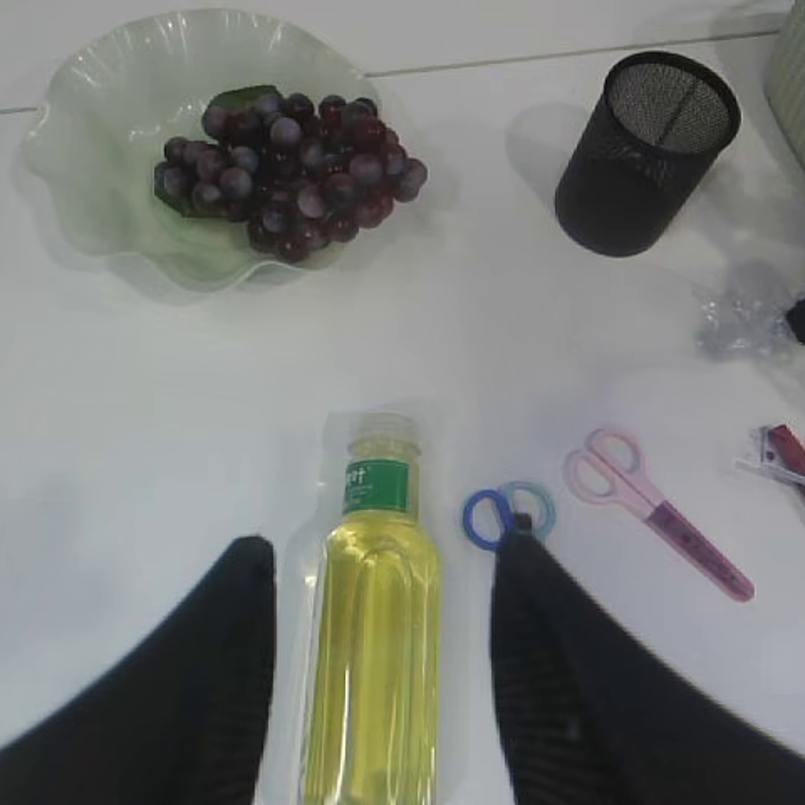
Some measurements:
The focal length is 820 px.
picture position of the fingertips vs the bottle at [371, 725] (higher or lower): Higher.
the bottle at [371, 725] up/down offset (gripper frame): Down: 22 cm.
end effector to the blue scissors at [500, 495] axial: 32 cm.
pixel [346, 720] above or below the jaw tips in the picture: Below.
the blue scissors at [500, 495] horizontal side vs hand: Right.
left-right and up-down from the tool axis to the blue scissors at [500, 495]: Right: 7 cm, down: 16 cm.
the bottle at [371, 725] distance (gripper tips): 30 cm.
